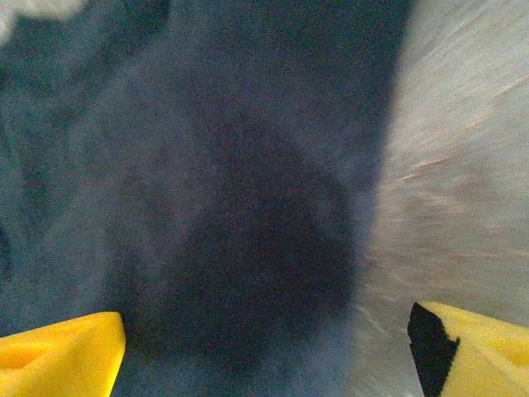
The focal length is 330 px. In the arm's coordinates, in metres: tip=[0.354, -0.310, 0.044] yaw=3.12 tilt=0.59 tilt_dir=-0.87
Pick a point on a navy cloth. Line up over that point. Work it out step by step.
Navy cloth: at (192, 144)
Where the gripper would land: (296, 293)
Error right in the image ~ -0.045 m
Error up in the image ~ 0.057 m
Image right, in the arm's axes = (cos(yaw), sin(yaw)) = (cos(3.12), sin(3.12)) = (-1.000, 0.022)
Image up, in the arm's axes = (-sin(yaw), cos(yaw)) = (-0.022, -1.000)
Move = error right * image right + error up * image up = -0.045 * (-1.000, 0.022) + 0.057 * (-0.022, -1.000) = (0.044, -0.058) m
New position = tip + move = (0.354, -0.310) + (0.044, -0.058) = (0.398, -0.368) m
Distance to move = sqrt(0.044**2 + (-0.058)**2) = 0.073 m
Lined up already (within 0.02 m)? 0.073 >= 0.02, so no
